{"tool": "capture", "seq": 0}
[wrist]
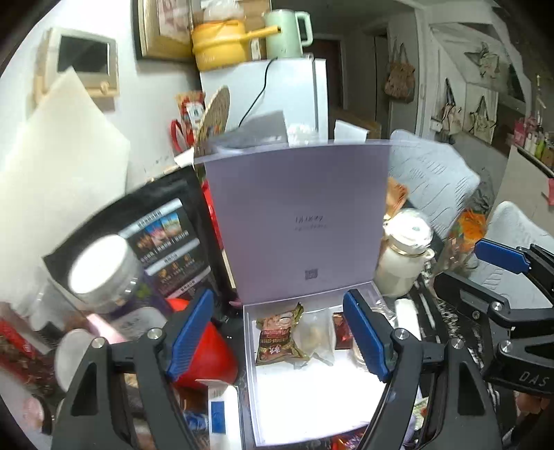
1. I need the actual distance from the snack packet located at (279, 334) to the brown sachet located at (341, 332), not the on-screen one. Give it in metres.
~0.109 metres
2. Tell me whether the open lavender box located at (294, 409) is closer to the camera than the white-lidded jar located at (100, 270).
no
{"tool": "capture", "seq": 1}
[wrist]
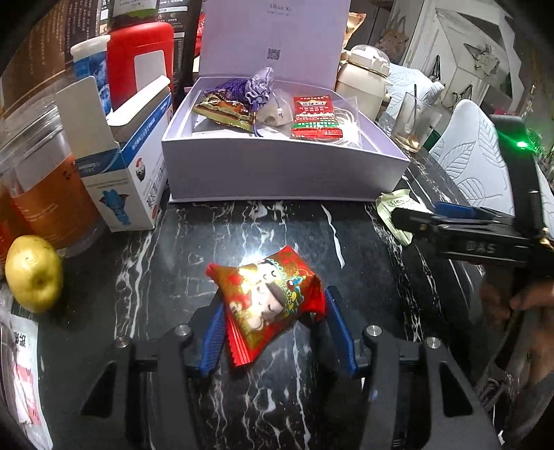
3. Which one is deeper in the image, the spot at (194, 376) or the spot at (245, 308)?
the spot at (245, 308)
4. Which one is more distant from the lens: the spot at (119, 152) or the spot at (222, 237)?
the spot at (222, 237)
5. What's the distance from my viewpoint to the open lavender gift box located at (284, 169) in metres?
~0.159 metres
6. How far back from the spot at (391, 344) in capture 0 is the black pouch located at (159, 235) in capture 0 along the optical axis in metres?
~0.154 metres
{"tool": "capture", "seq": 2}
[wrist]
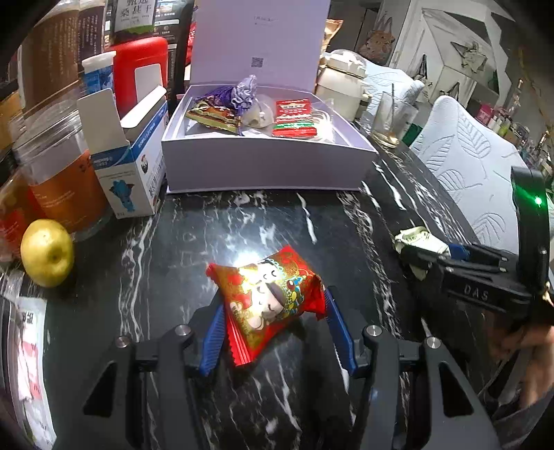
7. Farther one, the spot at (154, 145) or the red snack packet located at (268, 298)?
the spot at (154, 145)
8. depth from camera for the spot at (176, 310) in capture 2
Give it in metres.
~0.125 metres
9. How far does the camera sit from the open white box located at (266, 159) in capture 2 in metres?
~0.187 metres
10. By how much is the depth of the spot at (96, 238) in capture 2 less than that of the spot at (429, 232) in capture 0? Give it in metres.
0.134 metres
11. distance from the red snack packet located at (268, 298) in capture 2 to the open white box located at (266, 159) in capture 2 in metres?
~0.139 metres
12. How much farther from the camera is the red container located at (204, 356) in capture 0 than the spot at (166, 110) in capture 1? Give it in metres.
0.039 metres
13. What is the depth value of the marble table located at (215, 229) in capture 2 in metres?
~0.173 metres
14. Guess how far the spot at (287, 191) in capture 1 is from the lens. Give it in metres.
~0.178 metres
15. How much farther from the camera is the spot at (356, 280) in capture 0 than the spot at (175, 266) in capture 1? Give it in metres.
0.194 metres
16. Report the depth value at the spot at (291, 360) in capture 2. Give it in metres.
~0.119 metres
